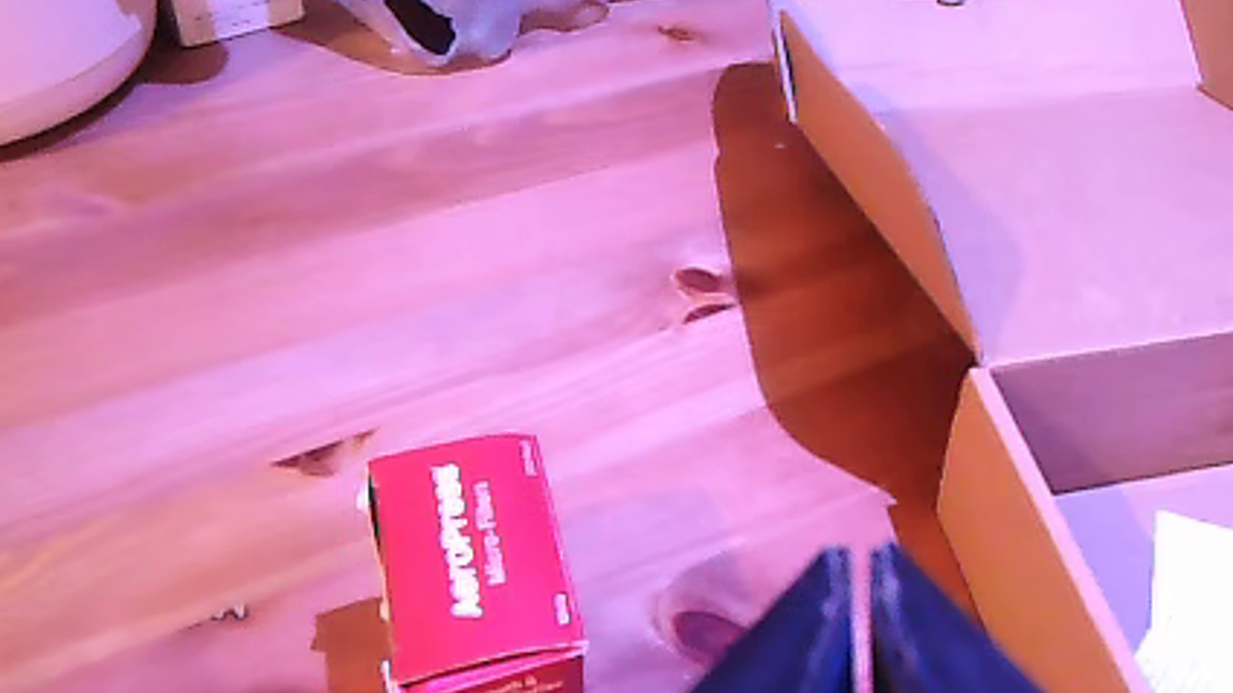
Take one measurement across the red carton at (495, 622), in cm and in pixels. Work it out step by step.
Actual span ≈ 3.9 cm
Edges: (394, 648), (574, 603)
Apparent span = √((574 − 394)² + (648 − 603)²) = 186 px
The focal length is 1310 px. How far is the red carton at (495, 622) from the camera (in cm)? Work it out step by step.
Depth = focal length × actual span / apparent span = 1310 × 3.9 / 186 = 27.5 cm
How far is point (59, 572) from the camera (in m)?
0.367
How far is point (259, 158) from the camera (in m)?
0.507
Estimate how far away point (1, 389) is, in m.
0.412
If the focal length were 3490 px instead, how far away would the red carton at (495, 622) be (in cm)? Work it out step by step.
Depth = focal length × actual span / apparent span = 3490 × 3.9 / 186 = 73.2 cm
